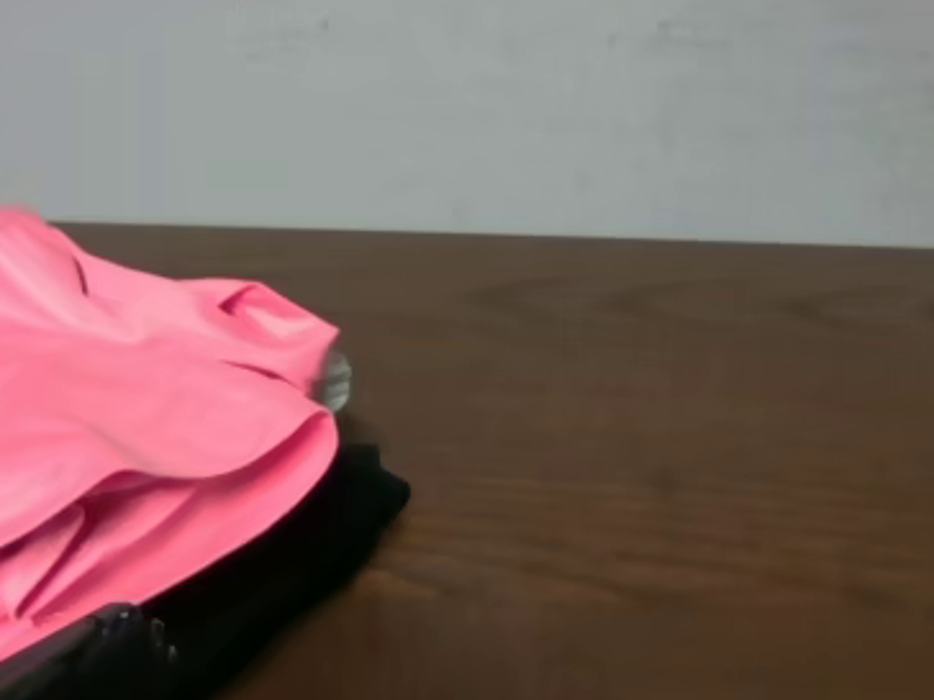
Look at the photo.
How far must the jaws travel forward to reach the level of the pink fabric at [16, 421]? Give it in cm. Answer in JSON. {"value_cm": 12.3}
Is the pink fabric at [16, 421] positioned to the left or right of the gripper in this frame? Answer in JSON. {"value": "left"}
